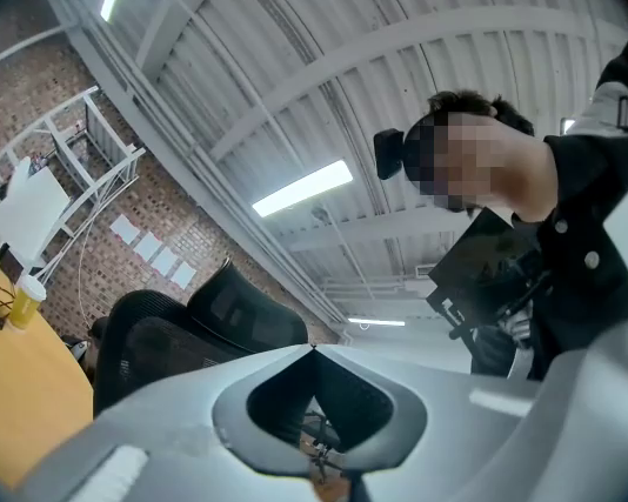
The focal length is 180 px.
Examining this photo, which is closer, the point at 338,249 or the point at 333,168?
the point at 333,168

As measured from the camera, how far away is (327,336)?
4.213m

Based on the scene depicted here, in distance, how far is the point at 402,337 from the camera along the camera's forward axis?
3472mm

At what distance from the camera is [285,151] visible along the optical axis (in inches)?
72.47

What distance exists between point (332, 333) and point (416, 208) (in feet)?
12.221

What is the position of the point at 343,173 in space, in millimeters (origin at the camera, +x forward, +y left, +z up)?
(1278, -228, 589)

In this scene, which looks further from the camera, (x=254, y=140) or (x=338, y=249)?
(x=338, y=249)

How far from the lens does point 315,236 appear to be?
254.1cm

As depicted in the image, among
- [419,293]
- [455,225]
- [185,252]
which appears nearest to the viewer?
[455,225]

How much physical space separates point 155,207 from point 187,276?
93.0cm

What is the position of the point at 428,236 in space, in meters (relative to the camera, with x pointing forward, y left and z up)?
(2.057, -1.466, 0.185)

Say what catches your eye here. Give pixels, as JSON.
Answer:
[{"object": "chair", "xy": [164, 350]}]

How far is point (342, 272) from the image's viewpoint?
322.3 cm

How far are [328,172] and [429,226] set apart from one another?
1.224 metres

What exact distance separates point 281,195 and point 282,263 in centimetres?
143.8

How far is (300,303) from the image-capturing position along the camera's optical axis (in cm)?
353.6

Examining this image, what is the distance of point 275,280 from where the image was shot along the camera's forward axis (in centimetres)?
309.2

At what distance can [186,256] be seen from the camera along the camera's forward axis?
6.303ft
